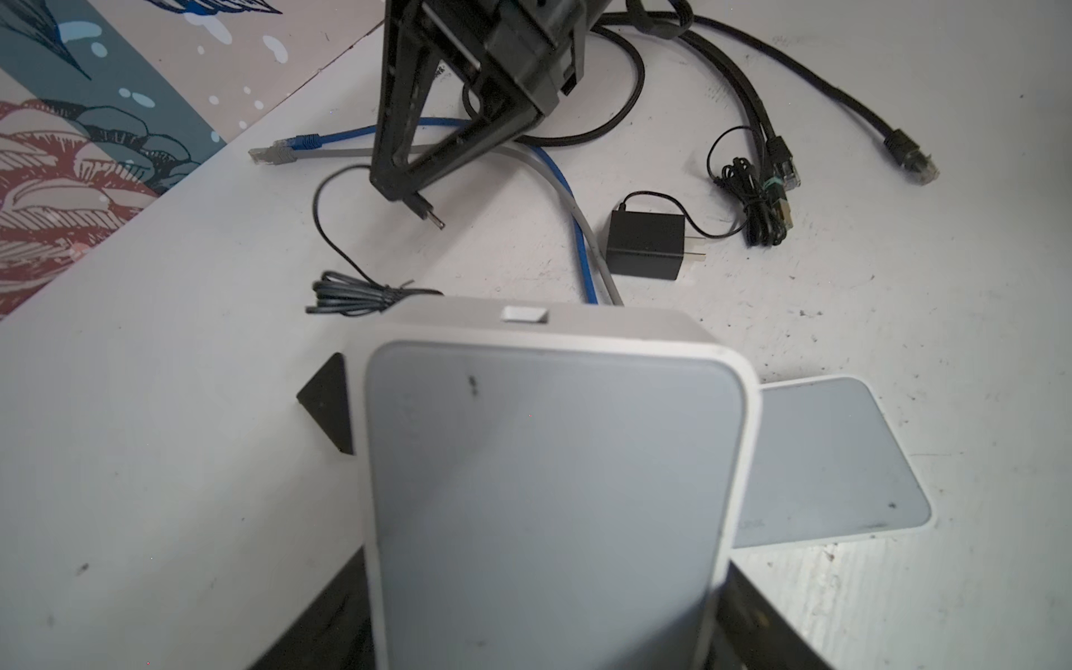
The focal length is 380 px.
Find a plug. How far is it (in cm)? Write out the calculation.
Location: (917, 163)
Endpoints: (889, 136), (934, 180)
Apparent size = √((934 - 889)² + (180 - 136)²) = 63 px
True size ≈ 4.2 cm
Depth = focal length × true size / apparent size = 380 × 4.2 / 63 = 25.3 cm
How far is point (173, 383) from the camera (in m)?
0.270
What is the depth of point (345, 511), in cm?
21.5
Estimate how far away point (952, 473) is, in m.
0.187
